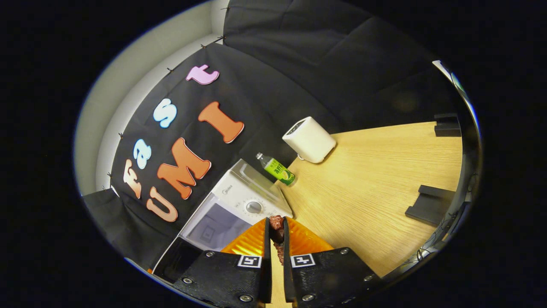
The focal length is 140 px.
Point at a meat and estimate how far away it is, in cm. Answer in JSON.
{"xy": [277, 225], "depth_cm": 11.5}
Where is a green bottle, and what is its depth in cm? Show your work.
Location: (277, 169)
Opposite edges: (256, 154), (292, 182)
Size in pixels = sqrt((292 - 256)^2 + (182 - 154)^2) = 46 px
Real size: about 19.3 cm
Depth = focal length * real size / size in pixels = 140 * 19.3 / 46 = 58.7 cm
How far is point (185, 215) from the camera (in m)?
0.768
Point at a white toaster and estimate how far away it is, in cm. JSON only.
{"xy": [308, 140], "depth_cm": 45.3}
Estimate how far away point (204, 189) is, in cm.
77.3
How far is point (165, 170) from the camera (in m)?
0.707
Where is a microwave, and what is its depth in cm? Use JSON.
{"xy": [243, 205], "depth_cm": 32.1}
